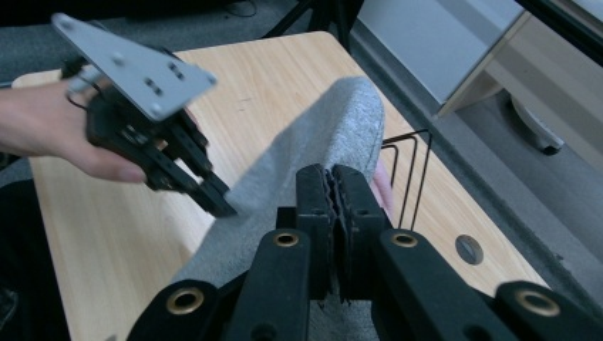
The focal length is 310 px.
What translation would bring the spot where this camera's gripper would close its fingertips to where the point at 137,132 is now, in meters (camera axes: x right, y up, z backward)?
(-0.131, 0.035, -0.118)

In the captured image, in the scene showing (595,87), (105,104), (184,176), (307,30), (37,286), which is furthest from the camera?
(307,30)

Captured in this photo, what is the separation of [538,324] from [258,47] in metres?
0.66

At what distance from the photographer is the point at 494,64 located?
51.51 inches

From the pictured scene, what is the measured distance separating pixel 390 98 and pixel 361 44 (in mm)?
405

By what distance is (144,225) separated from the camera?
1.281 feet

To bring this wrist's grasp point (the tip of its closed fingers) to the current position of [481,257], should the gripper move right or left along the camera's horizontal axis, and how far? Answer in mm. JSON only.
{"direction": "right", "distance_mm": 278}

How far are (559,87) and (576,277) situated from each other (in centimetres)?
77.0

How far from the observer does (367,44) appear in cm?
174.9

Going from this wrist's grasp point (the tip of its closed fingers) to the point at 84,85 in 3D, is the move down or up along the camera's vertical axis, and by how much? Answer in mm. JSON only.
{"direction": "up", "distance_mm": 65}

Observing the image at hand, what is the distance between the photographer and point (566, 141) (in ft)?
3.90

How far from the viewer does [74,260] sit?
352mm

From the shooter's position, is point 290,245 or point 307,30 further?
point 307,30

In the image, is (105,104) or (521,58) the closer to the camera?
(105,104)

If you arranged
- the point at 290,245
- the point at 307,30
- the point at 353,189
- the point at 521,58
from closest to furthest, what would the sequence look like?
the point at 290,245 < the point at 353,189 < the point at 521,58 < the point at 307,30

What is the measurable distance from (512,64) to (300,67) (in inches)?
42.89

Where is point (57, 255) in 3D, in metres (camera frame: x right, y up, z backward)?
(-0.278, -0.097, -0.350)

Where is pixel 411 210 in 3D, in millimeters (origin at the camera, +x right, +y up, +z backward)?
(181, -67, -503)

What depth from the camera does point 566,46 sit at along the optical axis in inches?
43.15

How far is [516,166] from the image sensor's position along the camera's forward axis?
1.53m

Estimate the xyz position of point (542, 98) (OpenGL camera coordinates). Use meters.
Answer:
(0.951, 0.282, -1.206)

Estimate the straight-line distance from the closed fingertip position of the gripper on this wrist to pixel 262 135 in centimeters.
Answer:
41.1

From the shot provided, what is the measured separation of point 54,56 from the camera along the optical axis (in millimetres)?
1259

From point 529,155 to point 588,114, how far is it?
1.736ft

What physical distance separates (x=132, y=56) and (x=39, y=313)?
0.35 metres

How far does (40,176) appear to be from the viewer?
1.288 ft

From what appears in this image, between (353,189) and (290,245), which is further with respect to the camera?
(353,189)
